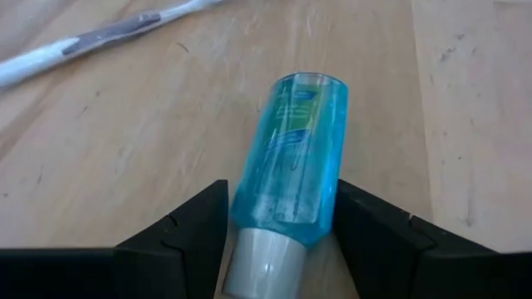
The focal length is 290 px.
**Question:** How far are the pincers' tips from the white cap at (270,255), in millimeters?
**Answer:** 30mm.

